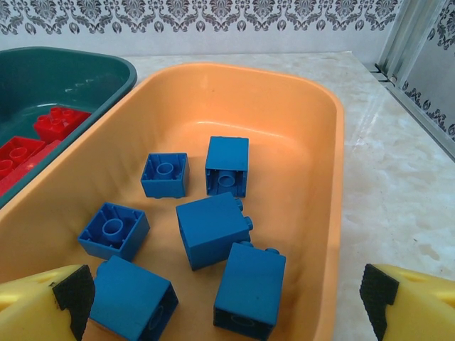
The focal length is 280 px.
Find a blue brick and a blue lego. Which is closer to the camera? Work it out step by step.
Blue brick: pixel (226, 163), depth ≈ 20.8 cm
Blue lego: pixel (117, 230), depth ≈ 18.6 cm
Depths: 18.6 < 20.8
Answer: blue lego
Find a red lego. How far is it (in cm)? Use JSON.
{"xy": [52, 127], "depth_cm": 25.6}
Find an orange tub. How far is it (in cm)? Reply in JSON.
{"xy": [289, 117], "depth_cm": 24.8}
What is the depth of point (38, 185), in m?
0.148
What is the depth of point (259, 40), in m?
0.425
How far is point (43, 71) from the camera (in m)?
0.289
